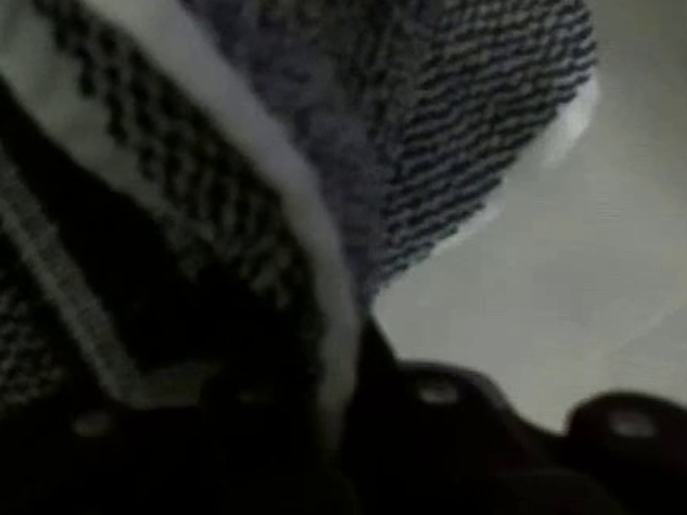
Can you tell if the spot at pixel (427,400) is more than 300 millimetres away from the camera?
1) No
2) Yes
1) No
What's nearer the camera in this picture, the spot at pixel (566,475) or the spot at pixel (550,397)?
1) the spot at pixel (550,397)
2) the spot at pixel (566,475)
2) the spot at pixel (566,475)
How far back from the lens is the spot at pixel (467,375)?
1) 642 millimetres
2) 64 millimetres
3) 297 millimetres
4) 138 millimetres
4) 138 millimetres
